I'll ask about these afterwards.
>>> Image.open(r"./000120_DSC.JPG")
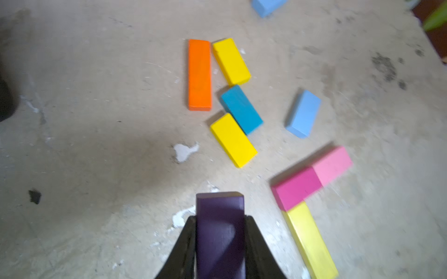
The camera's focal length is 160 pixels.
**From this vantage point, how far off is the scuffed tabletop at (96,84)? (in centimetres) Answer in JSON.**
{"result_cm": 18.9}

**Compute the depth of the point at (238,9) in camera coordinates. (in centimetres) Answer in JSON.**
{"result_cm": 25.0}

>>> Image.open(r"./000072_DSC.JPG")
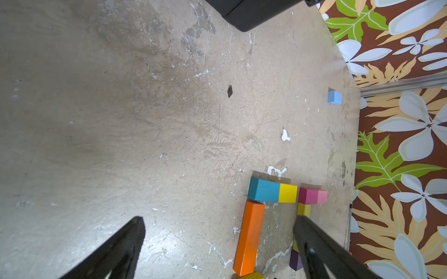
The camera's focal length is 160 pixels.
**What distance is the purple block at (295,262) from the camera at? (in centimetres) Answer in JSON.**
{"result_cm": 30.9}

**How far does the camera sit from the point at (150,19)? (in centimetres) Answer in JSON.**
{"result_cm": 14.8}

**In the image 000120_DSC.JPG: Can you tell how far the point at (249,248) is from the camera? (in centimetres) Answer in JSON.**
{"result_cm": 7.9}

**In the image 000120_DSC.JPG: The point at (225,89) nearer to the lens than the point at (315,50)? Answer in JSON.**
{"result": true}

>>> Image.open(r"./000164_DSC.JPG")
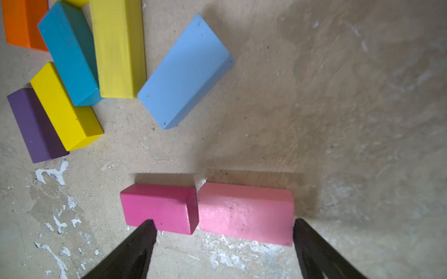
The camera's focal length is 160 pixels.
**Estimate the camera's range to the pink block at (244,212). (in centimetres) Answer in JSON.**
{"result_cm": 9.5}

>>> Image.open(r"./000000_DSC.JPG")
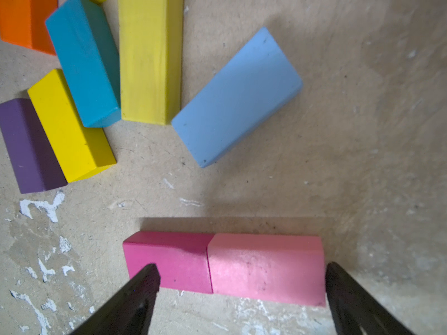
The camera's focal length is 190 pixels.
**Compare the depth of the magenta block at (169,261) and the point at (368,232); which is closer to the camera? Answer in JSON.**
{"result": "point at (368,232)"}

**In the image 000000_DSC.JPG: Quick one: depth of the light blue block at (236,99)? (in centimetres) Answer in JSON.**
{"result_cm": 8.7}

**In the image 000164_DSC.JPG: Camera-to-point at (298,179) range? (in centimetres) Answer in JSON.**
{"result_cm": 10.0}

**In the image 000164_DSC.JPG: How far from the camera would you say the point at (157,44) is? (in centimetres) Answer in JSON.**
{"result_cm": 11.0}

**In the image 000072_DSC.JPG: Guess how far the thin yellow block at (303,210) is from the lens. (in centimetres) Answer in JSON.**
{"result_cm": 32.3}

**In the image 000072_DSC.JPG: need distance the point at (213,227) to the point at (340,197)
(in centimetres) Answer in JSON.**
{"result_cm": 51.0}

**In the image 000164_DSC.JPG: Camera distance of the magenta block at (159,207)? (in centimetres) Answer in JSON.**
{"result_cm": 11.6}

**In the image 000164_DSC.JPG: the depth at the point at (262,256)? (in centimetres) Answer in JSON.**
{"result_cm": 11.9}

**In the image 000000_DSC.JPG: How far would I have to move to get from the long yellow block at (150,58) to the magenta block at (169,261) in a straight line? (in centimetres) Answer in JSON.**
{"result_cm": 10.6}

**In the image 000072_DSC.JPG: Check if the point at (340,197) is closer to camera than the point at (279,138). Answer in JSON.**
{"result": false}

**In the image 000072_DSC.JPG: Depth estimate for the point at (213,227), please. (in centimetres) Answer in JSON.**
{"result_cm": 19.7}

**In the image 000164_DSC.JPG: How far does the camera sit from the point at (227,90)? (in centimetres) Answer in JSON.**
{"result_cm": 10.2}

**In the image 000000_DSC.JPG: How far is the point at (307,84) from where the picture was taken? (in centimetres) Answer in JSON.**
{"result_cm": 8.8}

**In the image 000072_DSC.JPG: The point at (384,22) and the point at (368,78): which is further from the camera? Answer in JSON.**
{"result": "point at (368,78)"}

